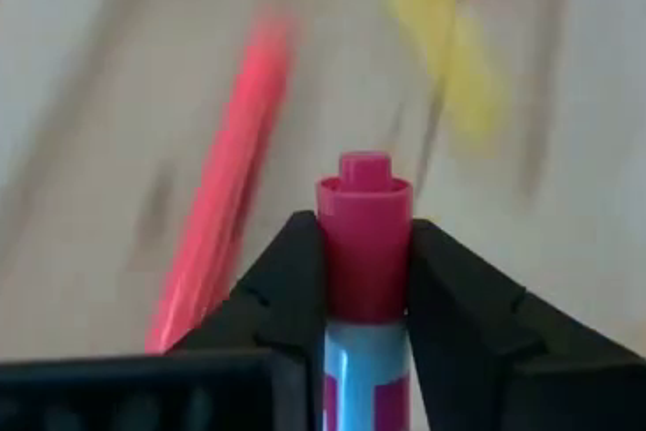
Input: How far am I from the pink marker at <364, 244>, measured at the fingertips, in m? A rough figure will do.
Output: Around 0.02 metres to the pink marker at <364, 244>.
